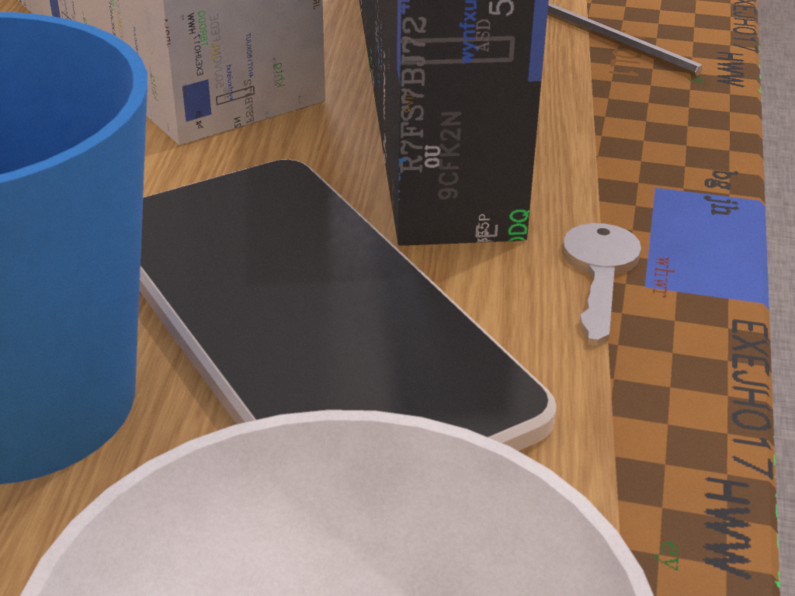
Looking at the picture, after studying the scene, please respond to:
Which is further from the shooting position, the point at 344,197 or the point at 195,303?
the point at 344,197

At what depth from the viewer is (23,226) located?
9.04 inches

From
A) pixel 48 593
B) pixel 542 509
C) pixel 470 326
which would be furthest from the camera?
pixel 470 326

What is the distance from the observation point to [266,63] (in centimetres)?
40.7

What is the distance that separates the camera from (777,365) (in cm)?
143.6

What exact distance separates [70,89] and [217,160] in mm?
114

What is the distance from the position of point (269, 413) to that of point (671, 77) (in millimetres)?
240

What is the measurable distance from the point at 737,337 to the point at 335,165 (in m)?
0.143

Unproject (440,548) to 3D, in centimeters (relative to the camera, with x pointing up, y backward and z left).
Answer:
(-5.1, -24.4, -0.9)

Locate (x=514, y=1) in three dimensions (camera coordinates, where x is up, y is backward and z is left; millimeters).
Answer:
(77, -314, -30)

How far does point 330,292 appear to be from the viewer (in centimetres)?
32.4

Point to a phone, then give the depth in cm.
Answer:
[321, 310], 31.7 cm

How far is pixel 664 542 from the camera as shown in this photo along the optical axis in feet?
0.870

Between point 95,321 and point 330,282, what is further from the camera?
point 330,282

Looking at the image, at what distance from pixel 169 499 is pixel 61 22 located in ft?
0.383

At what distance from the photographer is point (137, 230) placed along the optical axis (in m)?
0.265

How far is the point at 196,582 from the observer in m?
0.237

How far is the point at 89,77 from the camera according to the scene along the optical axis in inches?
10.99
